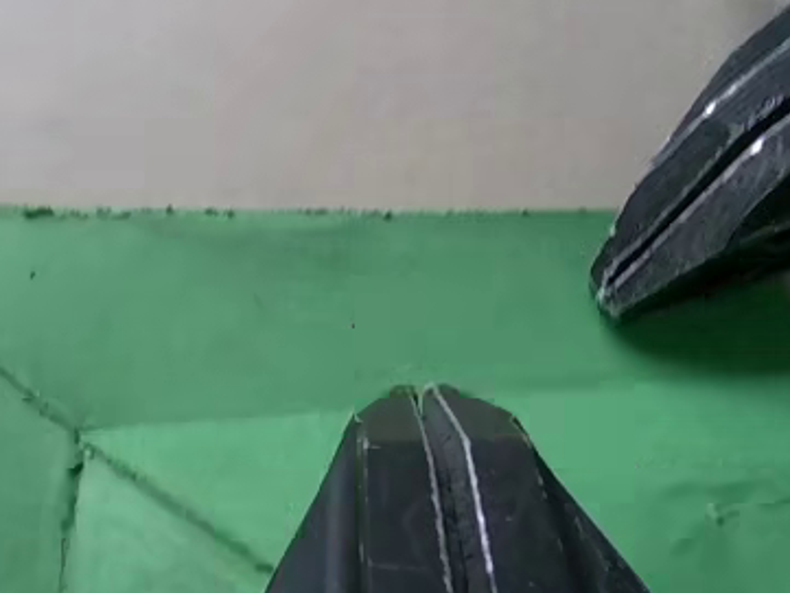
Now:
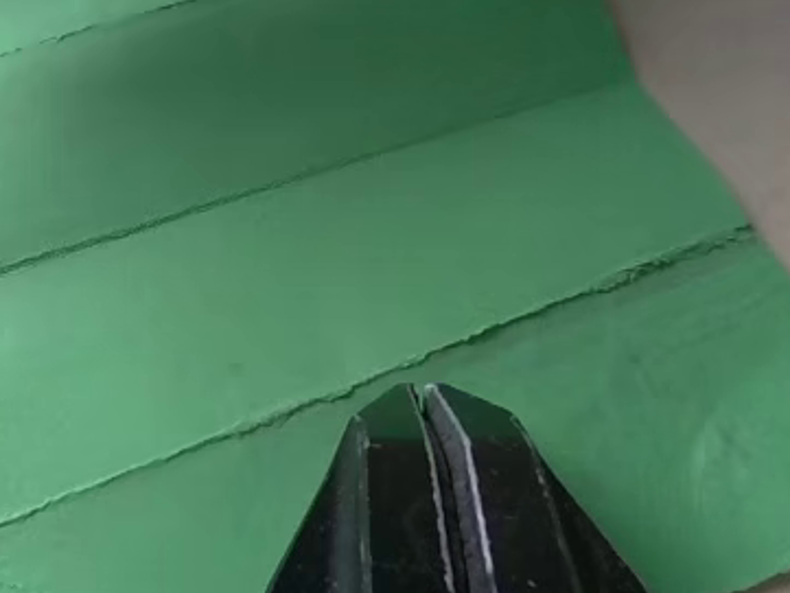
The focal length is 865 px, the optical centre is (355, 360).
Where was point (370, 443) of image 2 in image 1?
on the gripper
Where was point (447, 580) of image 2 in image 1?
on the gripper
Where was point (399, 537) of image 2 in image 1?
on the gripper
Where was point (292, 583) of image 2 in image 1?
on the gripper
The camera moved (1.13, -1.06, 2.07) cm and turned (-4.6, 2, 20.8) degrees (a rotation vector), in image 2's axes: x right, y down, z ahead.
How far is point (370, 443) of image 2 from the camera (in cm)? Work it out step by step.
Match in image 1: it moves with the camera, so can't triangulate
Estimated depth ≈ 7.5 cm
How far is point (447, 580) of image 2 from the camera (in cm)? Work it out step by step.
Match in image 1: it moves with the camera, so can't triangulate
Estimated depth ≈ 6.4 cm
